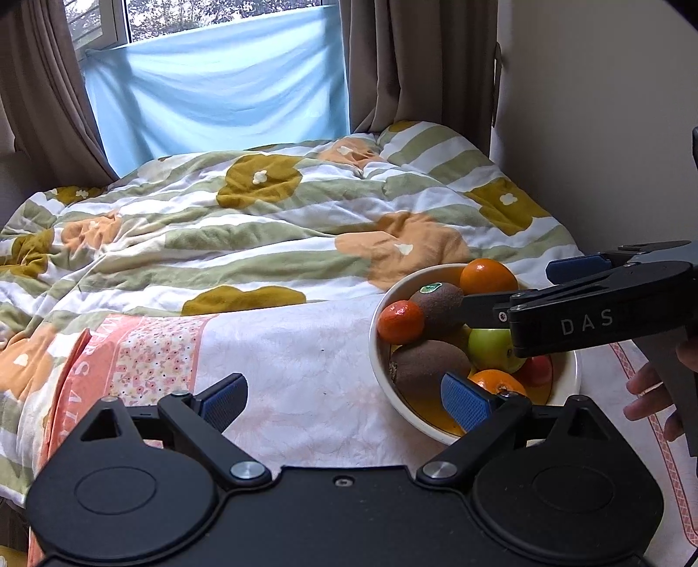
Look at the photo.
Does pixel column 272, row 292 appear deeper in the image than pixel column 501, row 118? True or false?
false
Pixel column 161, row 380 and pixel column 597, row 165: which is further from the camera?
pixel column 597, row 165
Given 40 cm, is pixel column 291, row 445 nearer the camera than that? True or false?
true
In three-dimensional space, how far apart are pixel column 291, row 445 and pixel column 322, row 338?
11.0 cm
